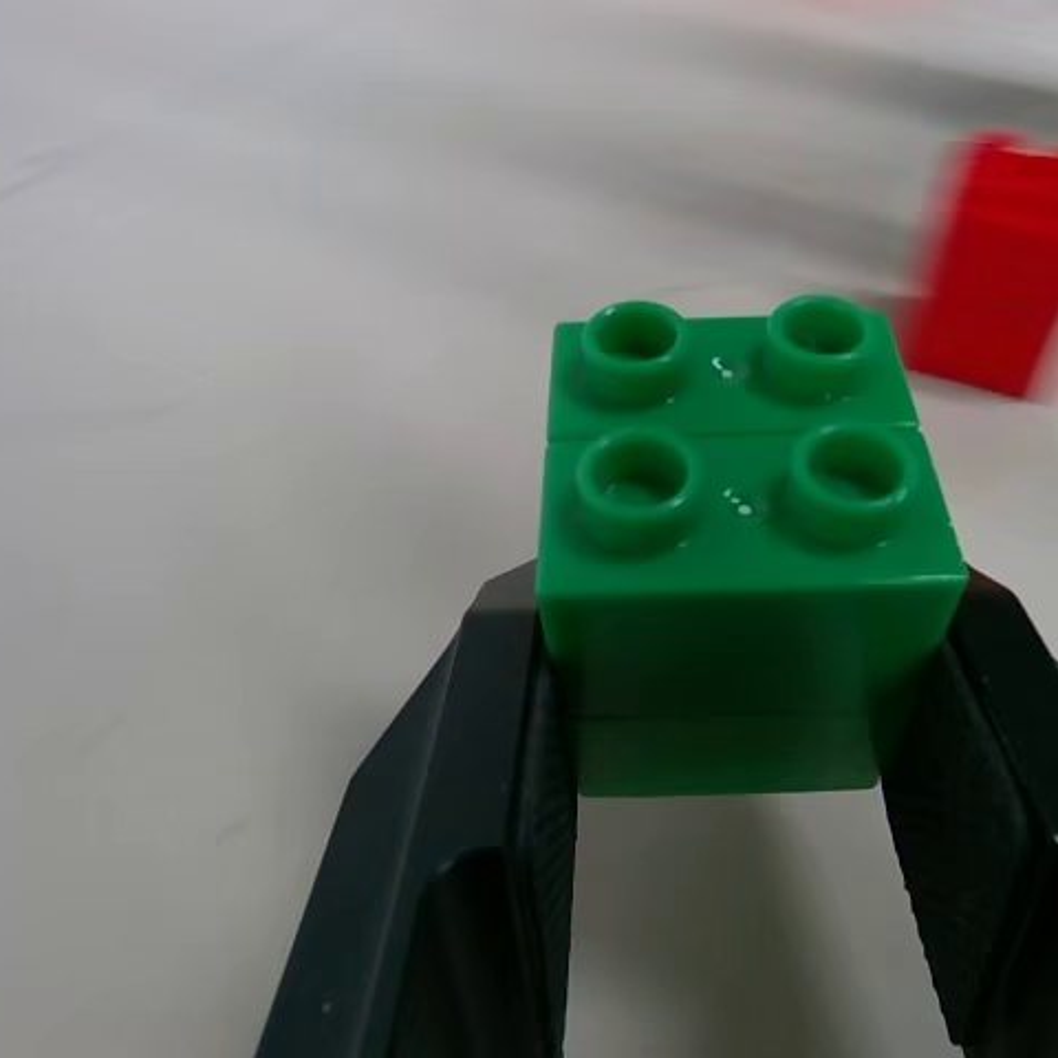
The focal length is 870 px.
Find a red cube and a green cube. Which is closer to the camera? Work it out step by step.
Red cube: pixel (1008, 261), depth ≈ 16.6 cm
Green cube: pixel (739, 538), depth ≈ 7.0 cm
Compare the depths: 7.0 < 16.6
Closer to the camera: green cube
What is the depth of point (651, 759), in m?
0.086
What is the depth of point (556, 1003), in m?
0.070
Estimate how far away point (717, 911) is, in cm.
9.3
